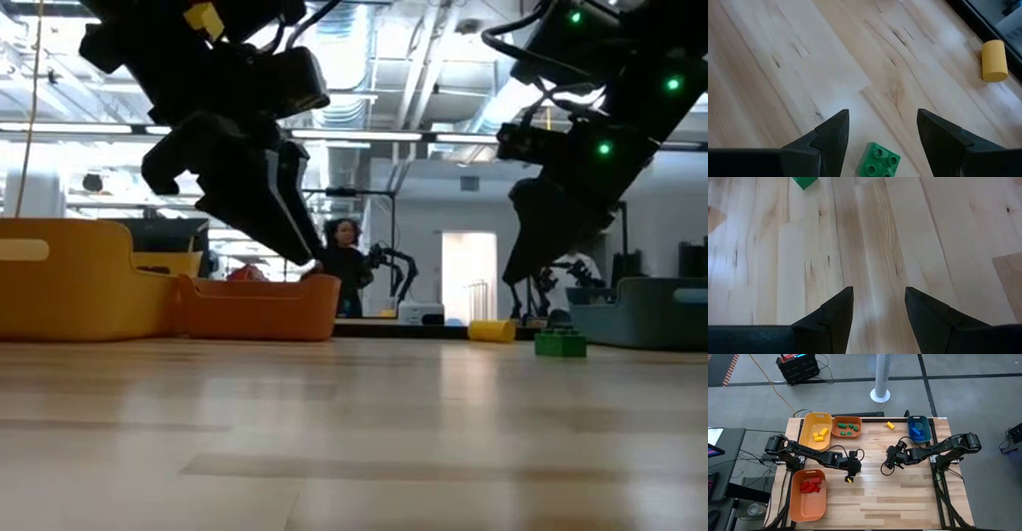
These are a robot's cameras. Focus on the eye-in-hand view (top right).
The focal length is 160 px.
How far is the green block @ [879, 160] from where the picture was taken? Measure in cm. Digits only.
15.1
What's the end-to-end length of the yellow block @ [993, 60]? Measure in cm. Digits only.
6.7
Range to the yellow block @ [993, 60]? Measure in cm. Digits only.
23.6
